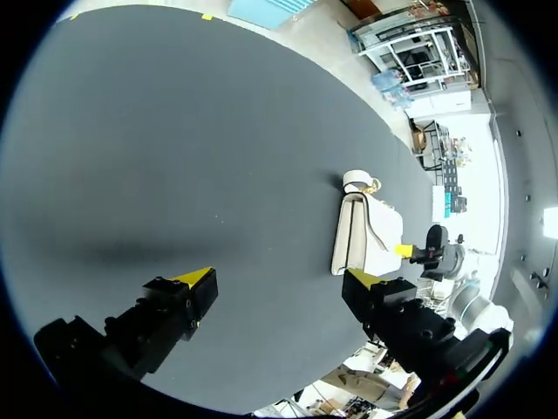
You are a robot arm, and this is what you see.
distance from camera to the bag at (366, 231)?
a) 26 cm b) 13 cm
=> a) 26 cm
Along the viewing direction, how far away is the surface at (145, 230)?
a) 8 cm b) 14 cm c) 24 cm d) 43 cm
=> b) 14 cm
how far away is the surface at (423, 128) from the camera in this shot
a) 536 cm b) 362 cm c) 1174 cm d) 793 cm
=> b) 362 cm
Tell me how far it is between the bag at (366, 231) and the surface at (308, 354).
a) 26 cm b) 52 cm
=> a) 26 cm
For this image, is the surface at (413, 133) less than 800 cm away from the camera?
a) Yes b) No
=> a) Yes
How far away does the surface at (245, 114) sit from the point where this was shot?
a) 11 cm b) 36 cm c) 20 cm
=> c) 20 cm
Is distance camera to the surface at (317, 266) smaller than 10 cm?
a) Yes b) No
=> b) No
I'd like the distance from the camera to the surface at (308, 354).
a) 124 cm b) 27 cm c) 267 cm d) 58 cm
=> b) 27 cm
